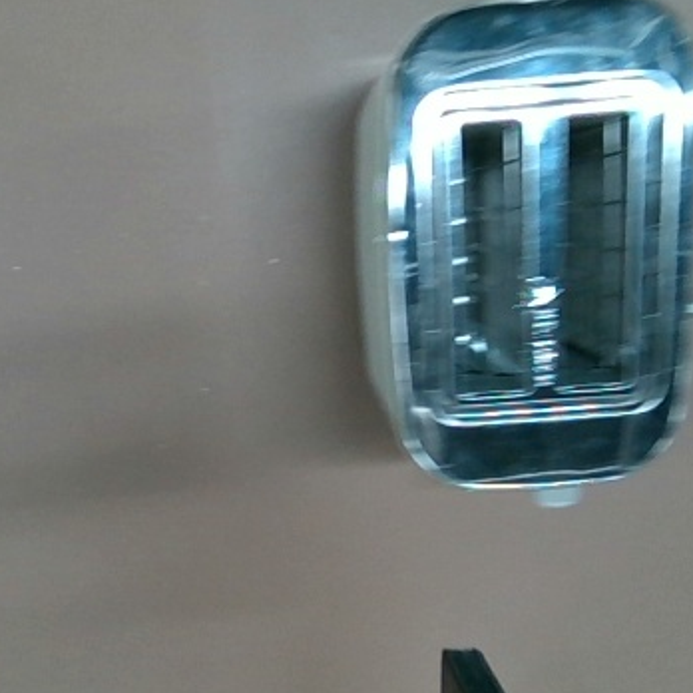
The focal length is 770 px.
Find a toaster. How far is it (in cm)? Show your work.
Position in the image: (540, 233)
Edge pixels: (444, 15), (676, 428)
Apparent span = √((676 − 444)² + (428 − 15)²) = 474 px
Actual span ≈ 24.3 cm
Depth = focal length × actual span / apparent span = 770 × 24.3 / 474 = 39.5 cm
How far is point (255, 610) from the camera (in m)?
0.628
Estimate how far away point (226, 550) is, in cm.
61.7
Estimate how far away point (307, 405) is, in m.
0.590
